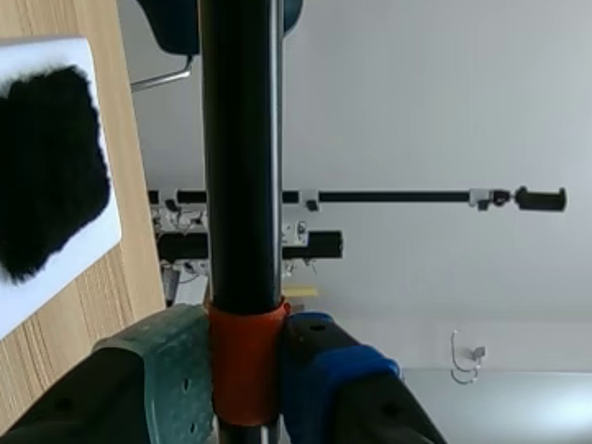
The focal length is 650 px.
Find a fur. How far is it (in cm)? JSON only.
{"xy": [31, 171], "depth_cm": 27.0}
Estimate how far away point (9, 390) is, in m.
0.402
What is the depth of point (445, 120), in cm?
165.6
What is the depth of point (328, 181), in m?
1.922
